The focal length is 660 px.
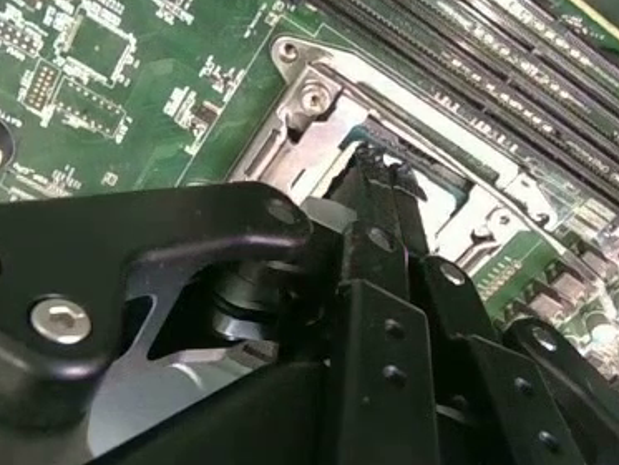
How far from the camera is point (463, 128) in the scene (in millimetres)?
189

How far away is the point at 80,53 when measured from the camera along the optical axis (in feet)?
0.618

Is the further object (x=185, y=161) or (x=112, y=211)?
(x=185, y=161)

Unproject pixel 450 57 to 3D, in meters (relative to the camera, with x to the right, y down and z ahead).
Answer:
(0.038, -0.048, 0.178)

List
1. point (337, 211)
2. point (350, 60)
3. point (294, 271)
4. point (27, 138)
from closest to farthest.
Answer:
point (294, 271)
point (337, 211)
point (350, 60)
point (27, 138)

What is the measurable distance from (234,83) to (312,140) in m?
0.028

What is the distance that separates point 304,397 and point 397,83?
0.122 meters

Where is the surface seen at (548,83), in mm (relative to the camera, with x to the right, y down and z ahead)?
(66, -41, 180)

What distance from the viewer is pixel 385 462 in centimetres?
6.8

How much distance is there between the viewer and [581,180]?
19.4 cm

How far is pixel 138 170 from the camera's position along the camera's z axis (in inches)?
8.19

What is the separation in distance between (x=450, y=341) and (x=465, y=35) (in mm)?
101

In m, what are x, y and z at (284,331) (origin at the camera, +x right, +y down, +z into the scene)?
(-0.004, 0.017, 0.113)

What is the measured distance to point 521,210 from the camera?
20.2 centimetres

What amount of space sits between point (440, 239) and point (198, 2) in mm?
100

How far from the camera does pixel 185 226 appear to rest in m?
0.095

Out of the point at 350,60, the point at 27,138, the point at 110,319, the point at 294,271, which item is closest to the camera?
the point at 110,319

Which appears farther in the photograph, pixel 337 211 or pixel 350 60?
pixel 350 60

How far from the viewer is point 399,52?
0.178m

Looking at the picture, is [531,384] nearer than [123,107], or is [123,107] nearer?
[531,384]

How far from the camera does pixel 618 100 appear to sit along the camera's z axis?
0.584ft

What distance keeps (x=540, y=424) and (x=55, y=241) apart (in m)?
0.065
